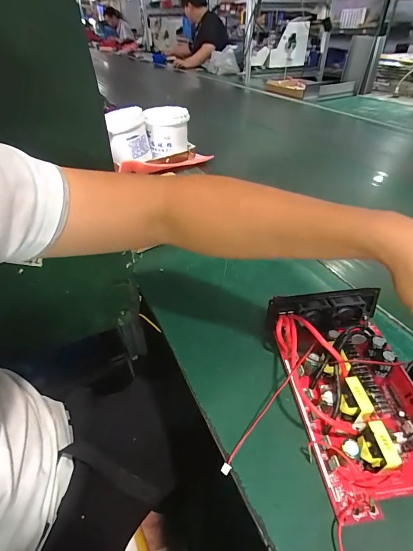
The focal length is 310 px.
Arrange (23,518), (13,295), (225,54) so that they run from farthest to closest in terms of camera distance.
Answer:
(225,54) → (13,295) → (23,518)

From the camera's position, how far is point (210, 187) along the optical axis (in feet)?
1.028

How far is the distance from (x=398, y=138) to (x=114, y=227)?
1210 millimetres

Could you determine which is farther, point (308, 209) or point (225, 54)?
point (225, 54)

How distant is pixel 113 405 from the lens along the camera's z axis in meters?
0.542

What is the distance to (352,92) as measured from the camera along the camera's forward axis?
62.04 inches

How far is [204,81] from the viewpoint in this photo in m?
2.289

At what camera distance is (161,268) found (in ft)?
1.738

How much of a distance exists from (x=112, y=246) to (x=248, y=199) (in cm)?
14.7

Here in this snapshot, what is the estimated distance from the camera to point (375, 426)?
0.921 feet

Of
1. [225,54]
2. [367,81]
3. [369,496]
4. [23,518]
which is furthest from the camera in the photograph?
[225,54]

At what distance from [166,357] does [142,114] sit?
0.605 m

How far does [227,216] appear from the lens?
12.30 inches

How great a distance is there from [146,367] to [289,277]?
1.268 ft

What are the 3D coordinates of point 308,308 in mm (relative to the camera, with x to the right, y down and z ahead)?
(121, 39, 371)

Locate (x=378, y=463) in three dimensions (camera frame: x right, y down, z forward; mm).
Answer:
(147, 161, 267)

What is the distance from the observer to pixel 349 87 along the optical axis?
5.136ft

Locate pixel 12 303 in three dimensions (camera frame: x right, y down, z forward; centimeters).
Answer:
(-28.8, 4.2, 46.5)

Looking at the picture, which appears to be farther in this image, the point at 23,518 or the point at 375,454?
the point at 23,518

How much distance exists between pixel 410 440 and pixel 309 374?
4.10 inches

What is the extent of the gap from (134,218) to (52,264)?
21.3 cm

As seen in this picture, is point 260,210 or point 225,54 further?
point 225,54

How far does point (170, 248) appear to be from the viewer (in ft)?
1.854
